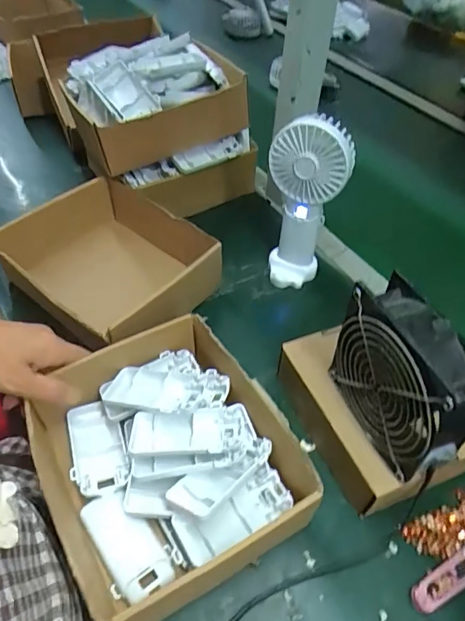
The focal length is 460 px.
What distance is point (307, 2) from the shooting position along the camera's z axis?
50.2cm

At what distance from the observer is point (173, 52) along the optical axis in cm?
61.8

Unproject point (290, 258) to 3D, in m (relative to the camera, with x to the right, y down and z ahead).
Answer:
(0.074, -0.066, 0.602)

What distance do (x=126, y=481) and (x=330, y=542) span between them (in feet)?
0.588

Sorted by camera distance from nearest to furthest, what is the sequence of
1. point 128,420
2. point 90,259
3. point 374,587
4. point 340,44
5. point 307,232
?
point 374,587 < point 128,420 < point 307,232 < point 90,259 < point 340,44

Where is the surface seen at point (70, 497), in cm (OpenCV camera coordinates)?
(-14.0, 16.1, 39.1)

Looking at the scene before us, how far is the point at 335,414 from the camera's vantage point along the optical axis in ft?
1.355

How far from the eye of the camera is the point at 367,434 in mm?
399

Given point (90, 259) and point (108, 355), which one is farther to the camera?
point (90, 259)

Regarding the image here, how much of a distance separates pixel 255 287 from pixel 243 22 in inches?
35.33

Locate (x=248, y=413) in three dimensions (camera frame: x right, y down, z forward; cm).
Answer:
(1.5, 9.6, 43.2)

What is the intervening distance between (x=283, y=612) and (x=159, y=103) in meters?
0.572

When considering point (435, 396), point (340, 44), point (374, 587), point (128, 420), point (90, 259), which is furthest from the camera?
point (340, 44)

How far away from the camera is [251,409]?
42.1 cm

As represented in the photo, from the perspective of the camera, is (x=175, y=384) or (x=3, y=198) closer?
(x=175, y=384)

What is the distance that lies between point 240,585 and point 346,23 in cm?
123.7

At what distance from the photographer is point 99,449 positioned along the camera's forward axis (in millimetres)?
419

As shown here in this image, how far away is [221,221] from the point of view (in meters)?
0.694

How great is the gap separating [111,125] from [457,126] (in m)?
0.653

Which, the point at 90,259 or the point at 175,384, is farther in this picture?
the point at 90,259

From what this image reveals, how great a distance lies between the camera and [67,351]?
0.410 metres

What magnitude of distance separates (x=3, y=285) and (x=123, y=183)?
0.663 ft

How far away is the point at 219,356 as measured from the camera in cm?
48.4
